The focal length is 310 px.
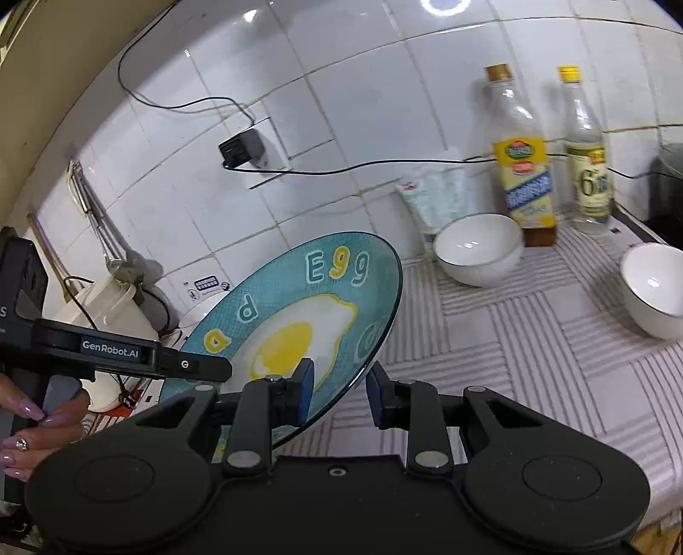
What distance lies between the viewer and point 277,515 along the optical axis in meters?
0.04

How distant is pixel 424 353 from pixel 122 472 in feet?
0.98

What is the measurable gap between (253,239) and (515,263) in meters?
0.40

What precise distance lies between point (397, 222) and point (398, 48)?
0.26 meters

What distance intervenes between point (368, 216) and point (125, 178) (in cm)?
45.0

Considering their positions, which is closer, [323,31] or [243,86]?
[323,31]

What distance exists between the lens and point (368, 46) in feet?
1.04

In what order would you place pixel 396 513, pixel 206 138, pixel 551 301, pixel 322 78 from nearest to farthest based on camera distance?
pixel 396 513, pixel 551 301, pixel 322 78, pixel 206 138

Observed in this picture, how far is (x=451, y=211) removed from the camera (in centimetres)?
39.5

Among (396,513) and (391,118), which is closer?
(396,513)

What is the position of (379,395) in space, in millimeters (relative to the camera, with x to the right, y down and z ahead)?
(14, 33, 96)

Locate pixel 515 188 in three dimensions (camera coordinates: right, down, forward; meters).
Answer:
(0.228, -0.130, 0.341)

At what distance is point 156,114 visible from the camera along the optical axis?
396 mm

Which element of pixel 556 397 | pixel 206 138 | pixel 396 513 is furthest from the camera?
pixel 206 138

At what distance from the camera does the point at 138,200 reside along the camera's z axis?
0.50 meters

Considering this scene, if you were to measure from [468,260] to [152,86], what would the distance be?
0.55 m

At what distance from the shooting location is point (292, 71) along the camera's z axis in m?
0.35

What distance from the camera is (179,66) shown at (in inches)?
13.64

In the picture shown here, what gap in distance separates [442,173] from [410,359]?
24.8 cm

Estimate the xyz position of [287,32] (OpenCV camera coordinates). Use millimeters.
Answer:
(-64, -344, 315)

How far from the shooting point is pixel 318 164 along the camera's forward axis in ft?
1.41

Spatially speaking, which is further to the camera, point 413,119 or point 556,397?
point 413,119

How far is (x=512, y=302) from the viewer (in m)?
0.32
